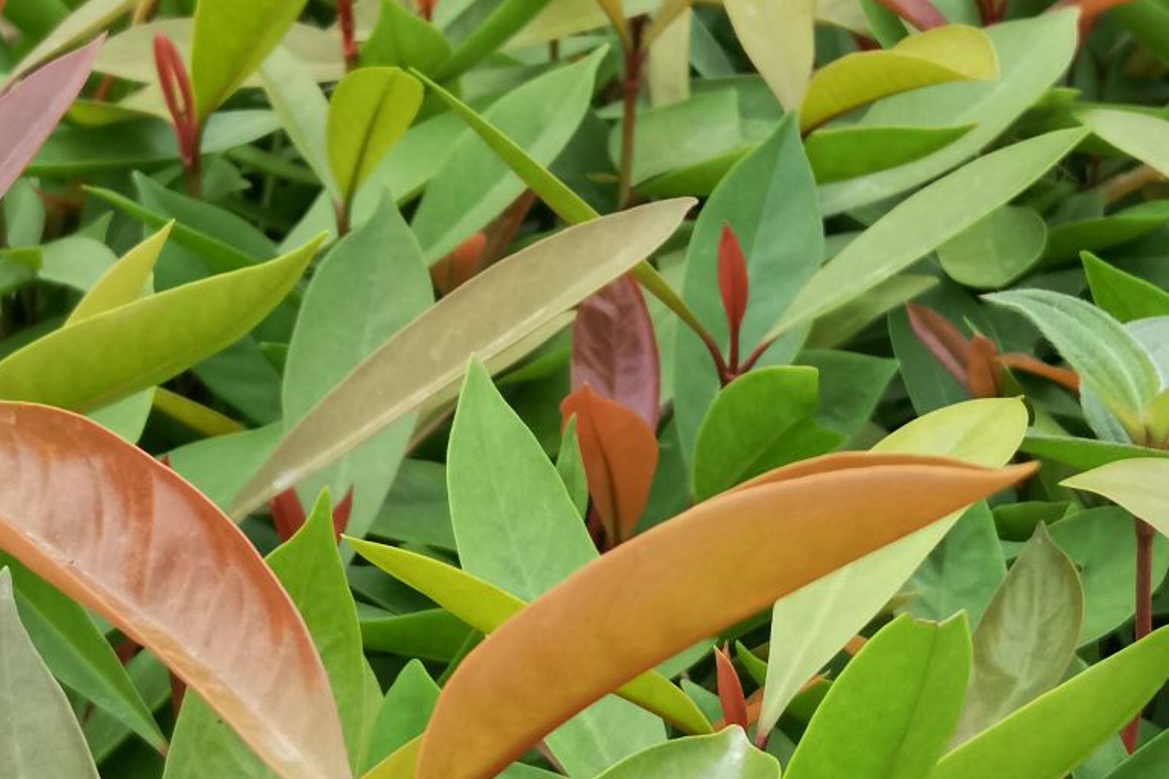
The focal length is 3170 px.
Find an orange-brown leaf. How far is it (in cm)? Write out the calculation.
Pixel: (674, 604)
Edge pixels: (421, 750), (1021, 467)
Apparent size = √((1021 − 421)² + (750 − 467)²) = 663 px
True size ≈ 7.6 cm
Depth = focal length × true size / apparent size = 3170 × 7.6 / 663 = 36.3 cm
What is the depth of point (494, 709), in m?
0.376
